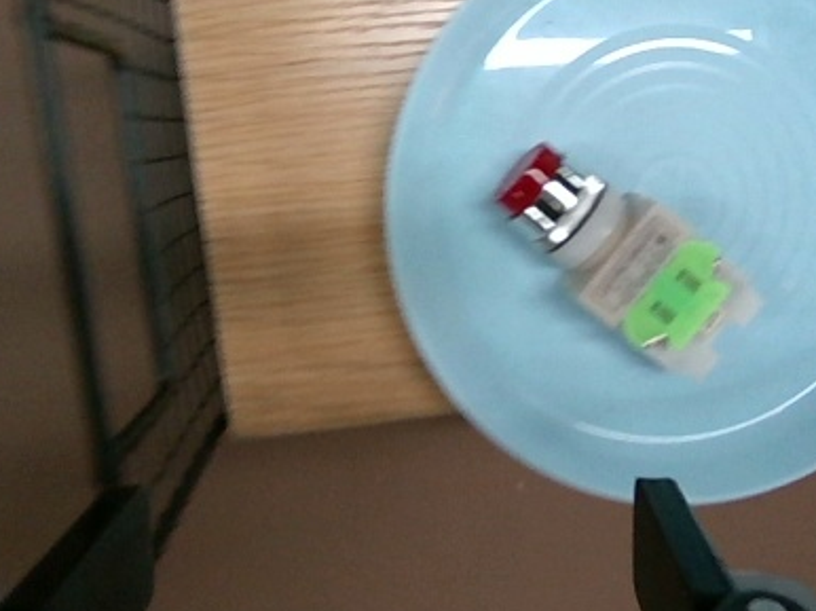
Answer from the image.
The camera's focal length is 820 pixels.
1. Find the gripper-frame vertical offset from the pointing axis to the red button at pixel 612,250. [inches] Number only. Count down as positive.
-1.2
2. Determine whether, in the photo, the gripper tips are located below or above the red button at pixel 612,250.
below
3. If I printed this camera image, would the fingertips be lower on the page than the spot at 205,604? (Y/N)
N
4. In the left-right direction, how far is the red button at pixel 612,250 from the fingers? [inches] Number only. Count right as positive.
+2.7
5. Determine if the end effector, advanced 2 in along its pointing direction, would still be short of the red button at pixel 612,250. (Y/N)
Y
